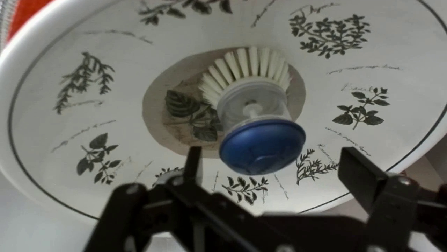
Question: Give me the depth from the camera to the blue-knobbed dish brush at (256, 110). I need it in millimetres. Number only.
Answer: 179

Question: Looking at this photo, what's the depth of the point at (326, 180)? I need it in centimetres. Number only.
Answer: 30.9

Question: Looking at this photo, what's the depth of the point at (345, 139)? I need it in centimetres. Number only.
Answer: 27.6

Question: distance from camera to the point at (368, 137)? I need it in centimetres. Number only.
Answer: 25.8

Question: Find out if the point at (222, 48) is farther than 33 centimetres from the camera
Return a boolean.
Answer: false

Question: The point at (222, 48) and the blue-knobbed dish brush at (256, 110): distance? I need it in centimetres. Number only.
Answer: 5.2

